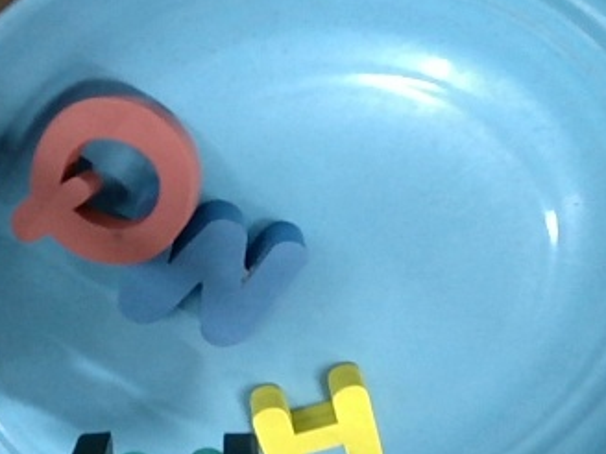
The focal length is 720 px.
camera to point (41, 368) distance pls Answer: 6.4in
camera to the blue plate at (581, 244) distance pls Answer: 6.9in
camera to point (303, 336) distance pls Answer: 6.8in
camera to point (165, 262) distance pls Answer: 5.8in
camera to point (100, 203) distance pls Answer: 5.5in
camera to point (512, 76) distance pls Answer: 5.8in
